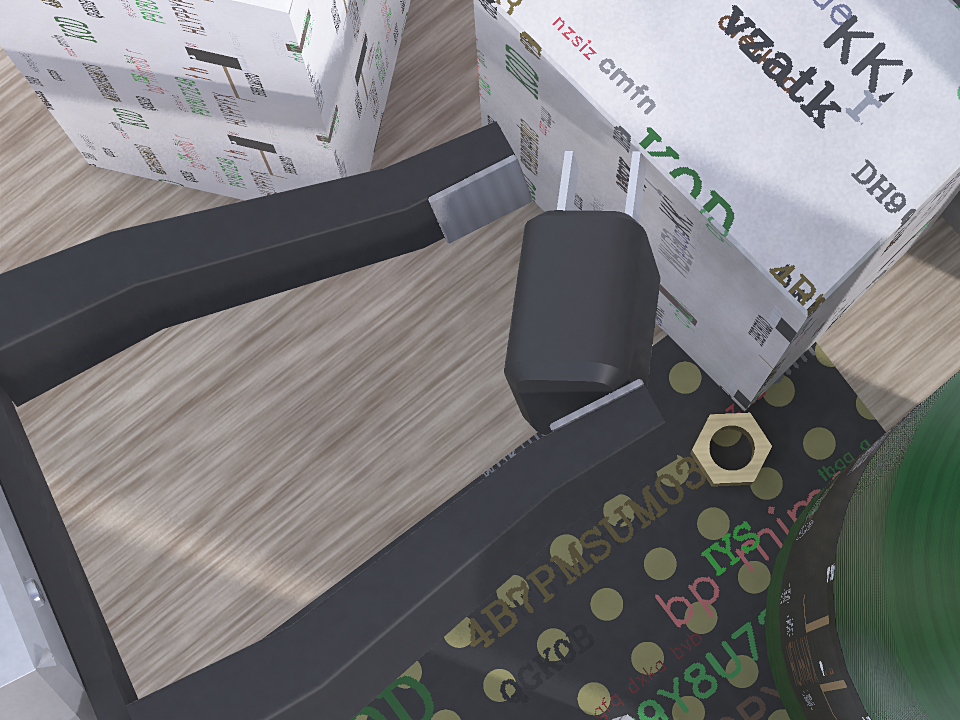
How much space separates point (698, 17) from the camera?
21.88 inches

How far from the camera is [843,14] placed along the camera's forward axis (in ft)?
1.822

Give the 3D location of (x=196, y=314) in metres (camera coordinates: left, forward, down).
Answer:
(0.053, 0.568, -0.009)

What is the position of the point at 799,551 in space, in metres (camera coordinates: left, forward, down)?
(-0.067, 0.632, 0.040)

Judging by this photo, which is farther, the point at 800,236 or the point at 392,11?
the point at 392,11

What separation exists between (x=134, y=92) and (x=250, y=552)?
0.138m

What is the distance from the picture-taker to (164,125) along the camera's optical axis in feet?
2.093

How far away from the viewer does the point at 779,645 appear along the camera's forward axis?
2.176 feet

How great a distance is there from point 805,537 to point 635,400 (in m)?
0.114

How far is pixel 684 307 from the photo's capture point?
0.654 meters

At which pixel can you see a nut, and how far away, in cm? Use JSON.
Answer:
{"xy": [742, 426], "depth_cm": 69.5}

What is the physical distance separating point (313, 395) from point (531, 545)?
0.188m

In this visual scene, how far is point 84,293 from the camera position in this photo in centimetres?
55.5

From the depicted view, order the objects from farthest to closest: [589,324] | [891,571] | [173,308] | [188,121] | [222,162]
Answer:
[222,162]
[188,121]
[173,308]
[589,324]
[891,571]

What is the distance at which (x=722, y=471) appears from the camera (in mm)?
694

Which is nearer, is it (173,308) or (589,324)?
(589,324)

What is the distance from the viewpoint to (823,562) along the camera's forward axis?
56.7cm

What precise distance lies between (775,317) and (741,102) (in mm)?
46
